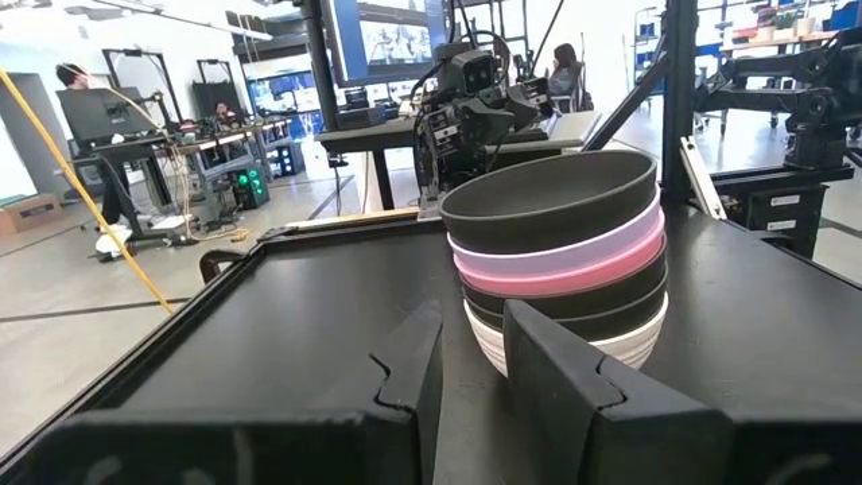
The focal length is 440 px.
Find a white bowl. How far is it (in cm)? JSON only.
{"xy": [629, 348], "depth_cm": 28.2}
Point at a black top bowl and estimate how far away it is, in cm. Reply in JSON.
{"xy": [528, 193], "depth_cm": 38.0}
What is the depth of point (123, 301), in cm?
283.8
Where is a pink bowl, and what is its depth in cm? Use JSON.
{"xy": [614, 268], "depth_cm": 26.0}
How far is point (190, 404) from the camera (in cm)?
40.5
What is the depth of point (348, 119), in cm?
129.3
